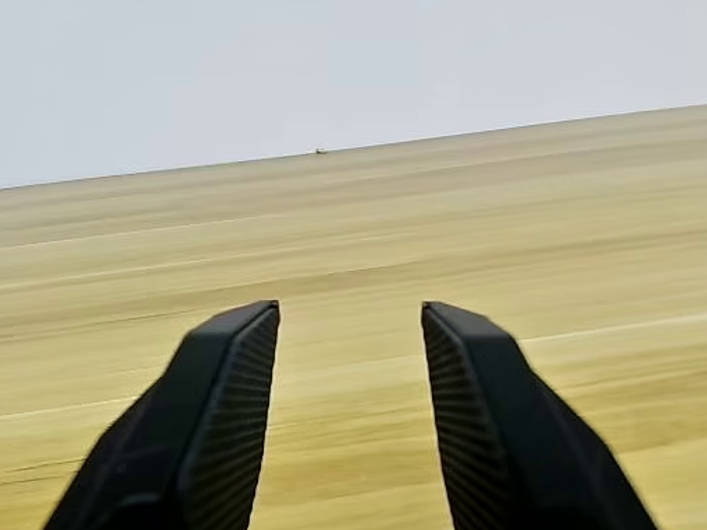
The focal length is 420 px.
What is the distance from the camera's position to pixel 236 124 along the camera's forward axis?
2.269ft

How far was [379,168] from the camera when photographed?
61.8 centimetres

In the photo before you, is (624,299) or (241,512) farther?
(624,299)

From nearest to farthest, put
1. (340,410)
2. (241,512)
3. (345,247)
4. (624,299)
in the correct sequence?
(241,512), (340,410), (624,299), (345,247)

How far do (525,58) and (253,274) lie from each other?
23.91 inches

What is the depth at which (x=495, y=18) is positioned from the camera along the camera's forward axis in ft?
2.19

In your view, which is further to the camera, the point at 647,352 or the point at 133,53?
the point at 133,53

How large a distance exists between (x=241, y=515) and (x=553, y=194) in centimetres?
46.6

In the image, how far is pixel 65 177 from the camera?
0.69 m

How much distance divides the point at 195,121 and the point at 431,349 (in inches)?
27.59

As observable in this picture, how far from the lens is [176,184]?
2.102ft

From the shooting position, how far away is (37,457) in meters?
0.20

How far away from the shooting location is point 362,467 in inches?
7.16

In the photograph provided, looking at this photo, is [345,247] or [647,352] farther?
[345,247]

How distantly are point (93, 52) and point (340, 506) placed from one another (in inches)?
28.79

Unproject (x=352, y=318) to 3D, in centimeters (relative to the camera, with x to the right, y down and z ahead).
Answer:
(-0.1, 3.6, 28.2)

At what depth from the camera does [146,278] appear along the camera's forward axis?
1.163 feet

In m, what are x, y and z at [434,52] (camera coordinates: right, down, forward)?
(0.126, -0.333, 0.678)

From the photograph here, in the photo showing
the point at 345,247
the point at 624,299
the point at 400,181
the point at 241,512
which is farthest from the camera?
the point at 400,181

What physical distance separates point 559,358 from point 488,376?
0.633 feet

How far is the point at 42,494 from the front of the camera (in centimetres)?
17.9

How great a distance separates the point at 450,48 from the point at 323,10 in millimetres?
205

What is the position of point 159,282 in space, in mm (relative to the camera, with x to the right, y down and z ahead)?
(-161, 15, 345)
